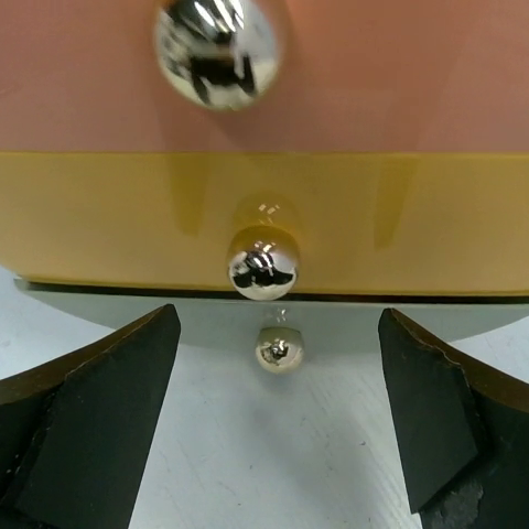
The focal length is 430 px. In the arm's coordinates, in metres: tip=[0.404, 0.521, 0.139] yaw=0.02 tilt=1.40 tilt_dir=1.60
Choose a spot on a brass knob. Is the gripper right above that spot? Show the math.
Brass knob: pixel (220, 49)
Where the gripper would land: (277, 319)
Error right in the picture ~ -0.002 m
Error up in the picture ~ 0.006 m
Picture right, in the arm's axes = (cos(yaw), sin(yaw)) = (cos(0.02), sin(0.02)) = (1.000, 0.020)
Picture up, in the arm's axes = (-sin(yaw), cos(yaw)) = (-0.020, 1.000)
Move = error right * picture right + error up * picture up = -0.002 * (1.000, 0.020) + 0.006 * (-0.020, 1.000) = (-0.002, 0.006) m
Goal = tip + move = (0.404, 0.521) + (-0.002, 0.006) = (0.402, 0.527) m
Distance to move = sqrt((-0.002)**2 + 0.006**2) = 0.006 m
Lined up (within 0.02 m)? 0.006 < 0.02, so yes
